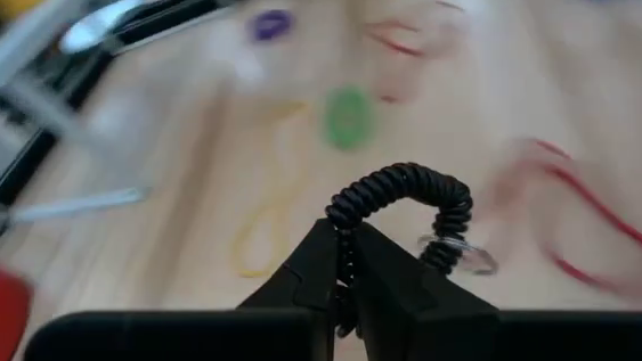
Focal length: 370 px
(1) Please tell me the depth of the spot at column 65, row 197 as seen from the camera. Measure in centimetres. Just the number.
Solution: 36.0
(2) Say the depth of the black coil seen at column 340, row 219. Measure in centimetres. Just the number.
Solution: 10.1
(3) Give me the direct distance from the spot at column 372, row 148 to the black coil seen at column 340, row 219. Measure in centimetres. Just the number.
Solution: 14.9
